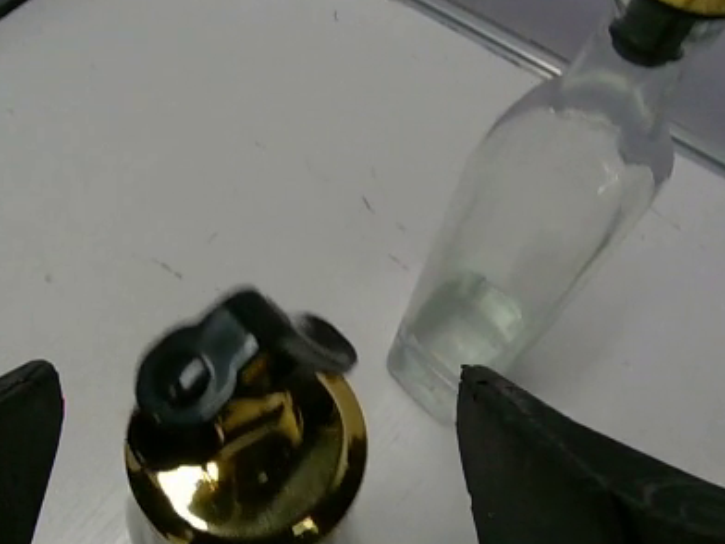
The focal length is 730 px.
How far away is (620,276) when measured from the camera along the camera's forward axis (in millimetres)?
449

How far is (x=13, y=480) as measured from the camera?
0.115m

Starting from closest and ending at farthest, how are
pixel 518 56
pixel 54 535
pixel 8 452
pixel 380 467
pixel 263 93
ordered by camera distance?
pixel 8 452 → pixel 54 535 → pixel 380 467 → pixel 263 93 → pixel 518 56

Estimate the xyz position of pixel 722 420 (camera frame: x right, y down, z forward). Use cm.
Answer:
(19.3, 8.1, 41.1)

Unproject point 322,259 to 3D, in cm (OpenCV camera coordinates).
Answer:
(-2.4, -0.7, 42.7)

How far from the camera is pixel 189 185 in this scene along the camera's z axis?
0.440 m

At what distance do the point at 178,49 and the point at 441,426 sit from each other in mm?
308

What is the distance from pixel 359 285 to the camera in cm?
42.2

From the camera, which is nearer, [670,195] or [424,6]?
[670,195]

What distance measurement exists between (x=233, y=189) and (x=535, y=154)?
0.252 m

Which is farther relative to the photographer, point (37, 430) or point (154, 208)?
point (154, 208)

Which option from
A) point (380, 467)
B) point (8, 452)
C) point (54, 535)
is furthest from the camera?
point (380, 467)

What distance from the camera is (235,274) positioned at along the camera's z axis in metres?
0.414

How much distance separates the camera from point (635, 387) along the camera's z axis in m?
0.413

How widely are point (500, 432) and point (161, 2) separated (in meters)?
0.481

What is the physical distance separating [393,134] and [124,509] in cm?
28.3

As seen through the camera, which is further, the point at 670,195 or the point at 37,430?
the point at 670,195

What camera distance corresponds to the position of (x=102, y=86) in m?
0.470

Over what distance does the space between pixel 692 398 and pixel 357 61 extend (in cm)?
29.7

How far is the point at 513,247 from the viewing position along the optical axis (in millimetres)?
255

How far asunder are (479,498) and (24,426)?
0.271 feet

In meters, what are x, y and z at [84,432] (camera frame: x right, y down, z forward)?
(-0.143, 0.082, 0.357)

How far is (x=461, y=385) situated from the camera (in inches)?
5.82
